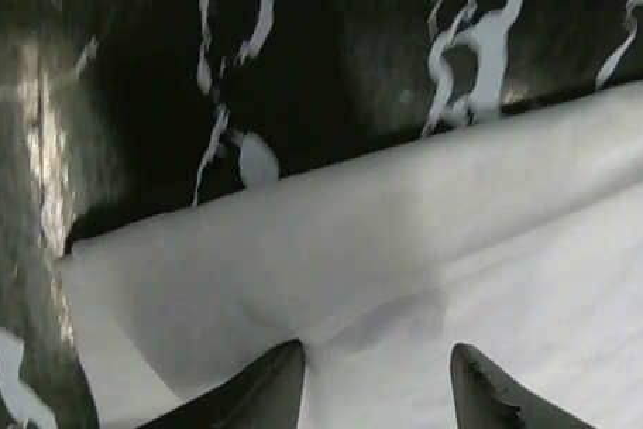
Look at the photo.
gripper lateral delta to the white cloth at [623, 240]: 7.6cm right
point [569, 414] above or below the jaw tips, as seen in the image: below
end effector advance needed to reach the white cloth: 3.8cm
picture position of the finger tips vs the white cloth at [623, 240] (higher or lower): lower
